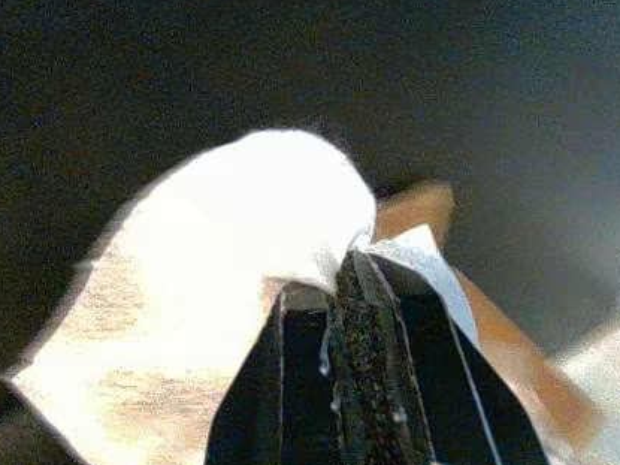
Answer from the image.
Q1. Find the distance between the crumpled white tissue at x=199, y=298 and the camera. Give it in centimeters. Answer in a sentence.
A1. The camera is 10.7 cm from the crumpled white tissue at x=199, y=298.

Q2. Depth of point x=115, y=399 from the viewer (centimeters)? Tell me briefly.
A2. Roughly 11.5 cm from the viewpoint.

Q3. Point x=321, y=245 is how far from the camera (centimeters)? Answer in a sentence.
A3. The camera is 9.8 cm from point x=321, y=245.

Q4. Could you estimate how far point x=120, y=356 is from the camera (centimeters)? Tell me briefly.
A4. 11.4 cm or so.

